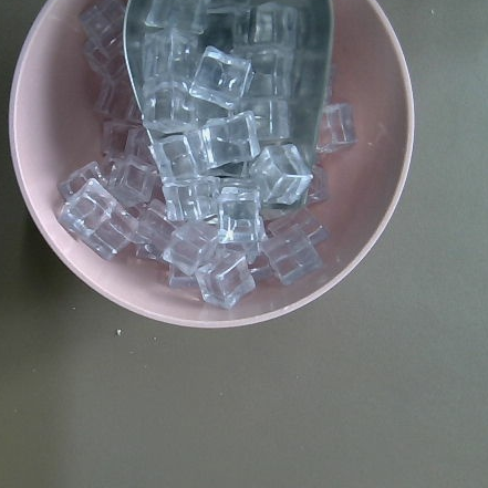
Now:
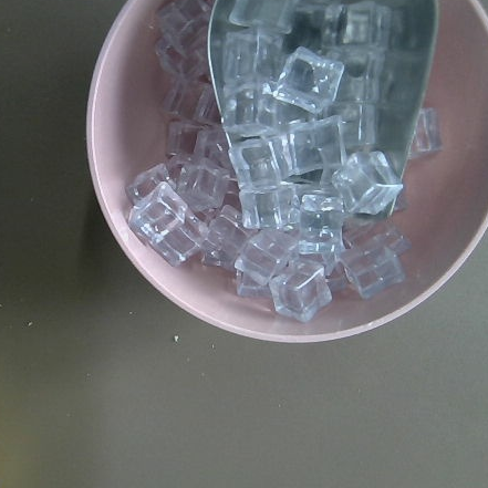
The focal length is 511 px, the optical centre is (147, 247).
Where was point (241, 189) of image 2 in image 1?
[164, 184]
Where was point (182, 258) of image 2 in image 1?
[114, 252]
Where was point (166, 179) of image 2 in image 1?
[97, 176]
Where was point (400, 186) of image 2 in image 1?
[310, 176]
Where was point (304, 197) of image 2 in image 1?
[224, 189]
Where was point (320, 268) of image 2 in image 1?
[242, 257]
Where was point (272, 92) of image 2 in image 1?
[188, 90]
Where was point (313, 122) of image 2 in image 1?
[228, 117]
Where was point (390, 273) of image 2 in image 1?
[309, 260]
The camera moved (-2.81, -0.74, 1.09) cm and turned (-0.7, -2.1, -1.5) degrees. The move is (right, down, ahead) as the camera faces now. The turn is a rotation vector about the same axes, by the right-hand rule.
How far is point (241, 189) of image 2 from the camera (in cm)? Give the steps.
Same point in image 1: (164, 184)
Lens distortion: small
Corrected for the turn = (164, 184) rotated by (0.7, 2.1, 1.5) degrees = (185, 178)
Disparity in x = 185 - 241 = -56 px
Pixels from centre = 185 - 147 = 38 px
Depth = (focal length · move right - pixels from centre · move ahead) / disparity = (511 · (-2.81) - 38 · 1.09) / (-56) = (-1435.91 - 41.42) / (-56) = -1477.33 / (-56) = 26.4 cm
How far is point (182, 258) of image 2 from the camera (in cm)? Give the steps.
Same point in image 1: (114, 252)
Lens distortion: small
Corrected for the turn = (114, 252) rotated by (0.7, 2.1, 1.5) degrees = (133, 245)
Disparity in x = 133 - 182 = -49 px
Pixels from centre = 133 - 147 = -14 px
Depth = (focal length · move right - pixels from centre · move ahead) / disparity = (511 · (-2.81) - (-14) · 1.09) / (-49) = (-1435.91 - (-15.26)) / (-49) = -1420.65 / (-49) = 29.0 cm
